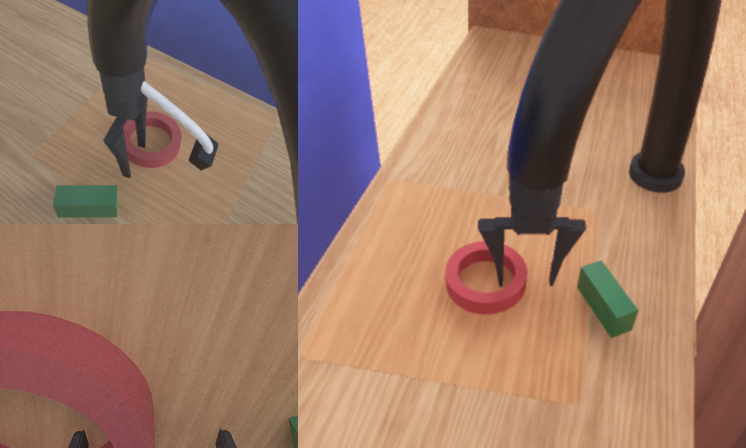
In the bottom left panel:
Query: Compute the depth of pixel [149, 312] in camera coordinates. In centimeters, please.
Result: Approximately 8.9 cm
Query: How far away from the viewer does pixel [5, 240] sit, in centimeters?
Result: Approximately 7.5 cm
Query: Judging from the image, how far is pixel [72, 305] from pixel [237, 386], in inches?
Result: Approximately 3.1 in
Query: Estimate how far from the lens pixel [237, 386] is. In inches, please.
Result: Approximately 4.3 in
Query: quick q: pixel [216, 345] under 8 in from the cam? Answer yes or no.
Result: Yes
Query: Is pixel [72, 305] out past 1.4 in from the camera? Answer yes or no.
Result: Yes
